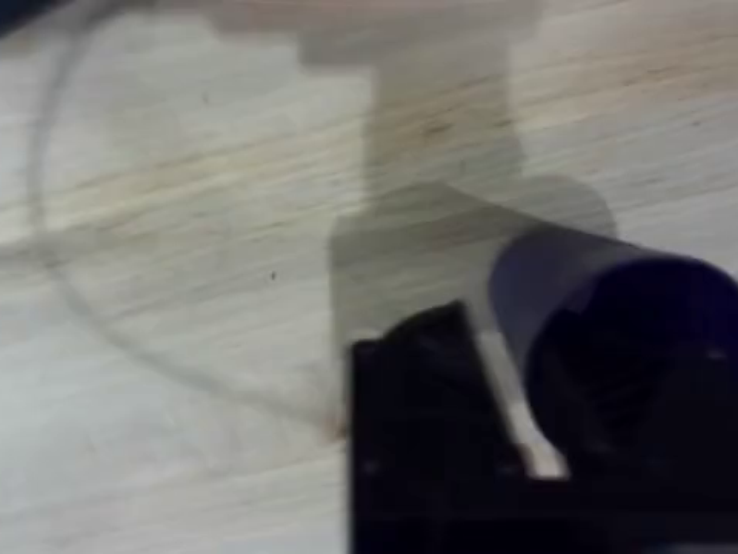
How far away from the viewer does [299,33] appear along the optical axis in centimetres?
24.2

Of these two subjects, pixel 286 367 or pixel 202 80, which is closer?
pixel 202 80

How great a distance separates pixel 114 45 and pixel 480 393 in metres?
0.210

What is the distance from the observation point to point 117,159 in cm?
25.0

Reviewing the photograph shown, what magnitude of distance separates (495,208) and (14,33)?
223mm

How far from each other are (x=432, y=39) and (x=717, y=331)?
6.41 inches

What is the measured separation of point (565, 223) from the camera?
274 mm

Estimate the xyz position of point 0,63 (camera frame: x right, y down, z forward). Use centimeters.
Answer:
(-15.5, -9.0, 23.6)

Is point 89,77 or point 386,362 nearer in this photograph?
point 386,362

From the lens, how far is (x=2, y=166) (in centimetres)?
24.7

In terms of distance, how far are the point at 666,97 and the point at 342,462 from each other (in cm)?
24.0

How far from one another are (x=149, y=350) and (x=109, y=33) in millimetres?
143

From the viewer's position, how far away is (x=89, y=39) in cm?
23.7

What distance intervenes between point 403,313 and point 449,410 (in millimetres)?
143

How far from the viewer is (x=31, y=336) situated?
26.7cm

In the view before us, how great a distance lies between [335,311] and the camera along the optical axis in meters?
0.276

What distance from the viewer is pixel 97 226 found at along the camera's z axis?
0.256 metres

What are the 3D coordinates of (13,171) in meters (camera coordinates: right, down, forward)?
(-0.158, -0.047, 0.248)

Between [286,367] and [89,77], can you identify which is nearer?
[89,77]

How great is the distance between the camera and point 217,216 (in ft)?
0.852

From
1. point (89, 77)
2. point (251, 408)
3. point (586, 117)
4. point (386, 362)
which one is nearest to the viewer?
point (386, 362)

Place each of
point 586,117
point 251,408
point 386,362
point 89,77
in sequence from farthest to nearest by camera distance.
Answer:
point 251,408, point 586,117, point 89,77, point 386,362

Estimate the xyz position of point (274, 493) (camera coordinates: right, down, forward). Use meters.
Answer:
(-0.051, 0.116, 0.300)
